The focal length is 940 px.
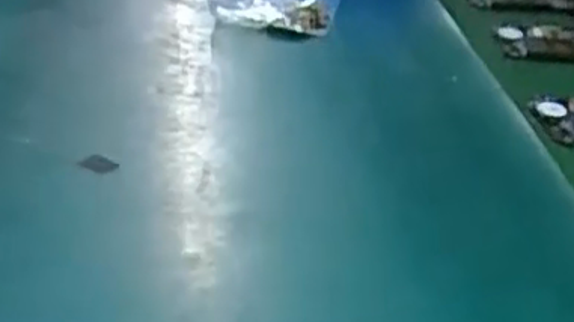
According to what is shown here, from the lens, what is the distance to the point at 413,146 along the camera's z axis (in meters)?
0.579

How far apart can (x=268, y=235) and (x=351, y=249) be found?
1.64 inches

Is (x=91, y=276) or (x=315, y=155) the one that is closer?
(x=91, y=276)

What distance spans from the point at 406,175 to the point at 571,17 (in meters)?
0.325

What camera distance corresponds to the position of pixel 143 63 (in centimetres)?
64.9

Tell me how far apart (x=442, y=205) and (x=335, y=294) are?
9.2cm

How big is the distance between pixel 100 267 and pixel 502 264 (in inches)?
7.46

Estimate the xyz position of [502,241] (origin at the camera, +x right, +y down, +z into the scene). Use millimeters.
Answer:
(107, 40, 454)

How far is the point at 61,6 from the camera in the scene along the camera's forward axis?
28.55 inches

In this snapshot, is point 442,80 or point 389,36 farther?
point 389,36

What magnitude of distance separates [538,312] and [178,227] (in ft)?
0.598

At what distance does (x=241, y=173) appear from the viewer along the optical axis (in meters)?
0.519

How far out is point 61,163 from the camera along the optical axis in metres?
0.523

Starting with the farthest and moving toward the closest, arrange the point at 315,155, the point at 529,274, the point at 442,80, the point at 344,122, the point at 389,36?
the point at 389,36, the point at 442,80, the point at 344,122, the point at 315,155, the point at 529,274

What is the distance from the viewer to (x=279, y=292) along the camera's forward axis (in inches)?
17.18

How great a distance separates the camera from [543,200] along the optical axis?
0.479m

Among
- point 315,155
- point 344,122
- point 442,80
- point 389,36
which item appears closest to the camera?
point 315,155

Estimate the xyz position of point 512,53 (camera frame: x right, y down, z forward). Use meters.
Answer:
(0.177, -0.085, 0.724)

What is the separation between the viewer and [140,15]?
734 millimetres

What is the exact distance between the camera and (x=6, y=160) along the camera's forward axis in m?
0.526

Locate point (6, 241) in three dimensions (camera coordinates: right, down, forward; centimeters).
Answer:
(-13.0, 3.8, 46.2)

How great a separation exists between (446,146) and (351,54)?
0.143 meters

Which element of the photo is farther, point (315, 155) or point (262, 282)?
point (315, 155)
